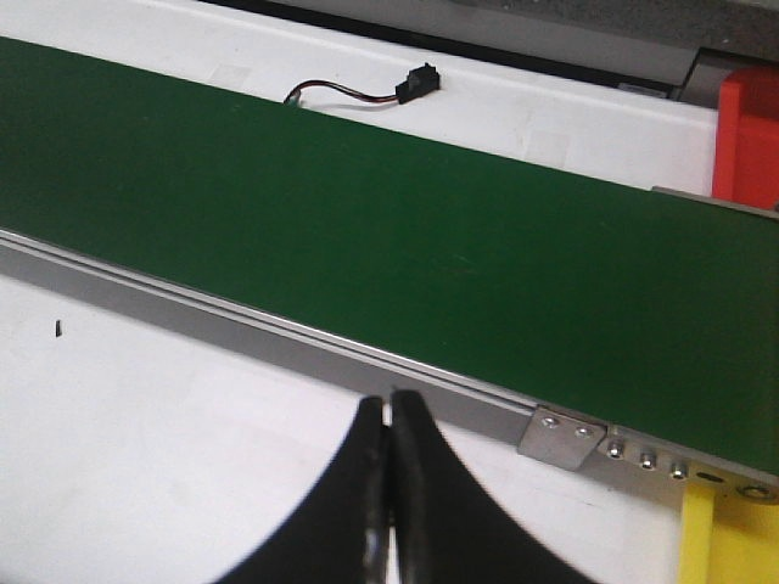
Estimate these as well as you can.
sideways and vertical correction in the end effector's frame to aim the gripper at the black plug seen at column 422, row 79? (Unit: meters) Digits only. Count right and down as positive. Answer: 0.025, -0.050
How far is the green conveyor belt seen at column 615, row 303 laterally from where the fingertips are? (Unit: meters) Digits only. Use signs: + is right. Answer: 0.115
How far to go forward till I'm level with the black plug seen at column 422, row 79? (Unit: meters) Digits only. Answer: 0.428
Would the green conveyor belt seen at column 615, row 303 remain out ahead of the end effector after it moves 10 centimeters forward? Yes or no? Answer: yes
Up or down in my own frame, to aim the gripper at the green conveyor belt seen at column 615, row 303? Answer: down
